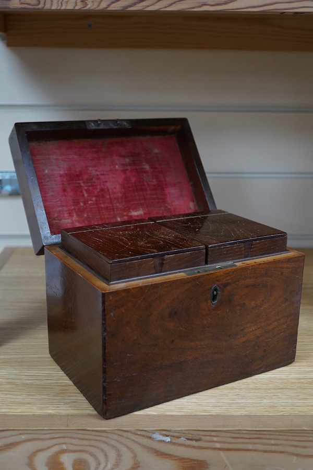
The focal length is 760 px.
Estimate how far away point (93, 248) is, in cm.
59.5
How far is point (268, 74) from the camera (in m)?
0.957
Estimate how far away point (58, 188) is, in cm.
74.2
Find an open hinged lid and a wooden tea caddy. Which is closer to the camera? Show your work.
Open hinged lid: pixel (106, 173), depth: about 77.9 cm
Wooden tea caddy: pixel (149, 265), depth: about 58.6 cm
Depths: 58.6 < 77.9
Closer to the camera: wooden tea caddy
